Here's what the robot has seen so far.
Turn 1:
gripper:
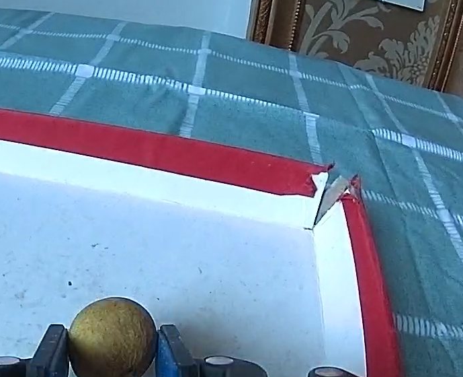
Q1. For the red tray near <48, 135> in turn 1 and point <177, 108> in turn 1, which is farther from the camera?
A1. Point <177, 108> in turn 1.

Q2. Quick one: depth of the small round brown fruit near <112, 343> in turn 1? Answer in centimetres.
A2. 12.6 centimetres.

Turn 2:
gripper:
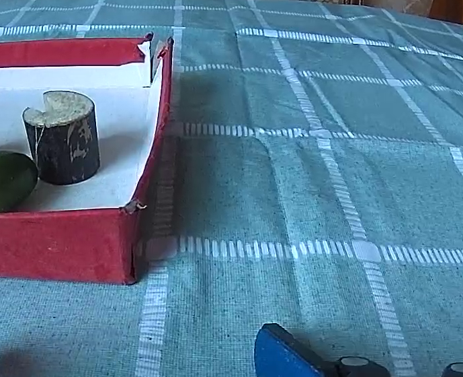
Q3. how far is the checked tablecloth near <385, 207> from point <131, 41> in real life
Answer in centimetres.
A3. 19.2 centimetres.

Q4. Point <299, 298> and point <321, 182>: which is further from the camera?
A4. Point <321, 182>.

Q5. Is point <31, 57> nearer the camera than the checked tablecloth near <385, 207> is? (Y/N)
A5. N.

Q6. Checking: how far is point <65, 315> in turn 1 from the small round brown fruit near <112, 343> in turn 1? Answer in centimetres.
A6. 6.3 centimetres.

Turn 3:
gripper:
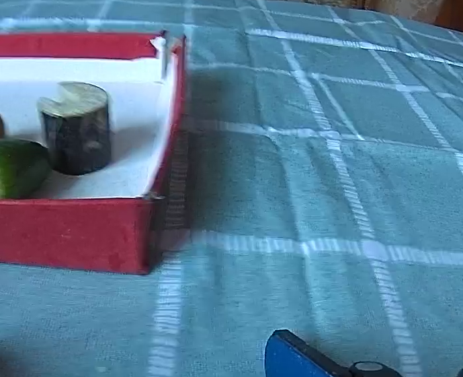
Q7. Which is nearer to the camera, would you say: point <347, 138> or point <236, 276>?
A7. Point <236, 276>.

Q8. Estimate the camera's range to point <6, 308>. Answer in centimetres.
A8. 16.3 centimetres.

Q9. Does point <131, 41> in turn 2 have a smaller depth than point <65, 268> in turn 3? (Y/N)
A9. N.

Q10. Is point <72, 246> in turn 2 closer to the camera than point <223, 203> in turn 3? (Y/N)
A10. Y.

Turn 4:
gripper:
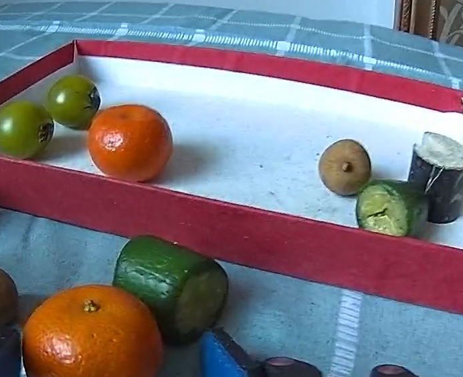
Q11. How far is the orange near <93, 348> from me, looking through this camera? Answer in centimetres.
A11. 13.2 centimetres.

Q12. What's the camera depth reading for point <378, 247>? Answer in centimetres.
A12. 18.8 centimetres.

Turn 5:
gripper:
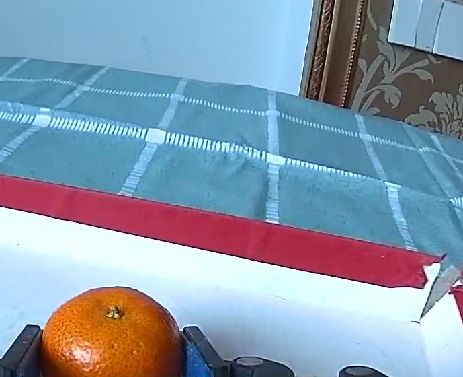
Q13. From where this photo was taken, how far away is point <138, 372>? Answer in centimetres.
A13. 11.6 centimetres.

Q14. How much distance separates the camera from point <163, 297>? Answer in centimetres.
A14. 21.1 centimetres.

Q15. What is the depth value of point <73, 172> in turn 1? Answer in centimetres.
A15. 24.3 centimetres.

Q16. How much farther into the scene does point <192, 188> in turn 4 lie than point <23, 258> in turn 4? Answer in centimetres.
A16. 5.4 centimetres.

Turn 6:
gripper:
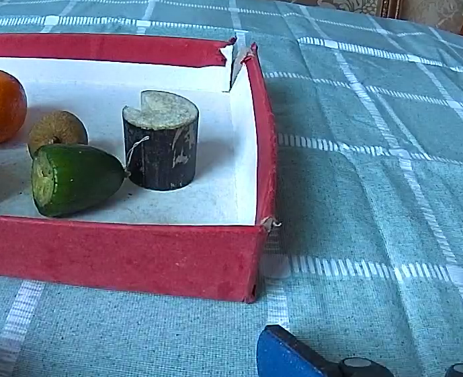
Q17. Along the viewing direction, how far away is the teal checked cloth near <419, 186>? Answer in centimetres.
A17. 27.1 centimetres.

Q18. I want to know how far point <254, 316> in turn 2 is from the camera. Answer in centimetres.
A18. 17.6 centimetres.

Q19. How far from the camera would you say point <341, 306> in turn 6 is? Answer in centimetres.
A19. 18.6 centimetres.

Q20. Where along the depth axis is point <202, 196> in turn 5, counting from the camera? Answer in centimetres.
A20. 31.0 centimetres.

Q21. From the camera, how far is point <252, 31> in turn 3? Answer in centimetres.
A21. 48.0 centimetres.

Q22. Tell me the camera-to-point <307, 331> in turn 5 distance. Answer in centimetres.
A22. 21.1 centimetres.

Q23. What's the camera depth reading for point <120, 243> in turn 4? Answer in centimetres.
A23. 22.3 centimetres.

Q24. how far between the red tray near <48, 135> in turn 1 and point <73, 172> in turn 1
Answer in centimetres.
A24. 2.2 centimetres.

